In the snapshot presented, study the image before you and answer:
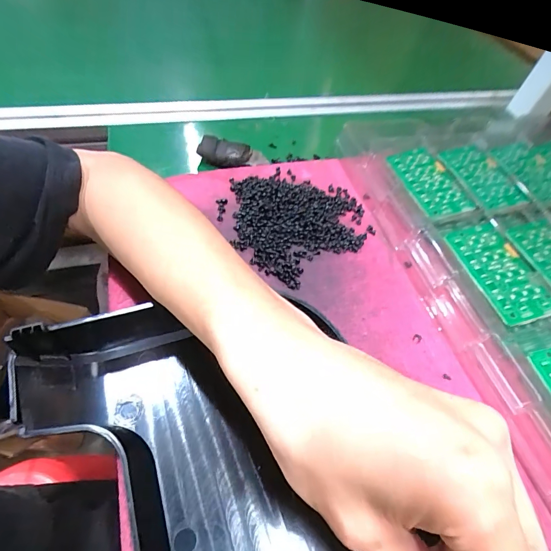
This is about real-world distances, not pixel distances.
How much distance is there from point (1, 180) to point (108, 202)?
59mm

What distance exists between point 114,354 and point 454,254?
277 mm

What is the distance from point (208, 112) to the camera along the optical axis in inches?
16.85

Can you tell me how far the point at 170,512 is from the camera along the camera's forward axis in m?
0.19

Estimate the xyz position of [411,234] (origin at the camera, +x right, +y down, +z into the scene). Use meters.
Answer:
(0.118, -0.035, 0.305)

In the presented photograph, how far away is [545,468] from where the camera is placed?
227 millimetres

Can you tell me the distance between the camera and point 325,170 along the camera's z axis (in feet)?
1.20

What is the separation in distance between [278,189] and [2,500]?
0.42 metres

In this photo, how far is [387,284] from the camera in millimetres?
301

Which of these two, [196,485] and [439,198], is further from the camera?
[439,198]

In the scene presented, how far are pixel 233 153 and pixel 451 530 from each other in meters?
0.34

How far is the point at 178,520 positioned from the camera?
0.626 ft

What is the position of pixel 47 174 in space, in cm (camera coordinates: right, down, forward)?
(-14.7, -6.5, 22.8)

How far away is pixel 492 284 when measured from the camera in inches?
11.23

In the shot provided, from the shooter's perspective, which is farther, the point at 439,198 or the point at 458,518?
the point at 439,198

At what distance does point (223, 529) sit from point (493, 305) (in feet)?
0.80

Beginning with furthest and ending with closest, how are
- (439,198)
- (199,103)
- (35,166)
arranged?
1. (199,103)
2. (439,198)
3. (35,166)

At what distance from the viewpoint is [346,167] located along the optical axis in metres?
0.37

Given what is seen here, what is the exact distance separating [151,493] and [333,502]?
123 millimetres

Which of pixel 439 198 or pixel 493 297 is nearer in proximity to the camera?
pixel 493 297

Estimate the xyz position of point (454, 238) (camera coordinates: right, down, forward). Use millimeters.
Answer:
(157, -32, 310)

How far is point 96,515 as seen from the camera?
0.35 metres

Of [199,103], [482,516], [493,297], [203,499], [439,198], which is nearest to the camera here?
[482,516]
